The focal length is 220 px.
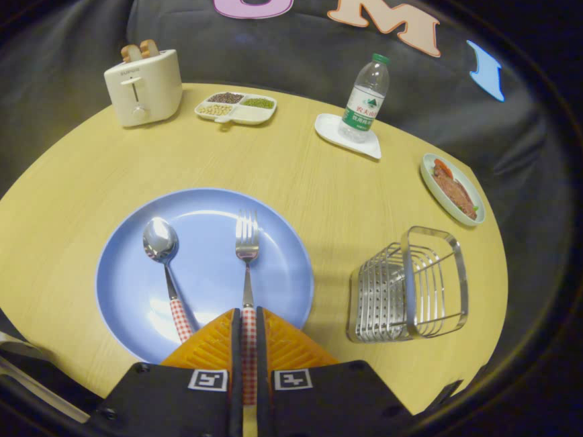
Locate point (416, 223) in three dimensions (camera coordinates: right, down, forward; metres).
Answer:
(0.199, 0.008, 0.309)

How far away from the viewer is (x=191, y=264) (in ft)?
0.651

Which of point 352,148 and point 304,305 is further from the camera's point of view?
point 352,148

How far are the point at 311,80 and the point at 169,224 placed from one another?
1.962ft

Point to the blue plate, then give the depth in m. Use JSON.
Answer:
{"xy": [204, 209], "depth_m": 0.236}

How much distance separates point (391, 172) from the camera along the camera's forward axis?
371mm

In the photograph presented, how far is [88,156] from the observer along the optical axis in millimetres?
265

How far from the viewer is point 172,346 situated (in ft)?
0.464

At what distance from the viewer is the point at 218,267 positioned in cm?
20.4

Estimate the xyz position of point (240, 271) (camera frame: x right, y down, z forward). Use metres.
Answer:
(-0.049, 0.060, 0.206)

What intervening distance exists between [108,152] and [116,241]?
0.825 feet

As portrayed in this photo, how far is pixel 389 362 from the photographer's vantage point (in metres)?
0.183

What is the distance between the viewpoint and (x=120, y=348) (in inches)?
5.07

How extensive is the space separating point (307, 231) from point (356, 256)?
0.227 ft

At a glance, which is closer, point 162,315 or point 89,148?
point 162,315

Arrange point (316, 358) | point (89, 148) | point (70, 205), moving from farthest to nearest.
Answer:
point (89, 148) > point (70, 205) > point (316, 358)

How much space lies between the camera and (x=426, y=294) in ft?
0.802

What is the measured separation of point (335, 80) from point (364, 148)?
0.319 metres
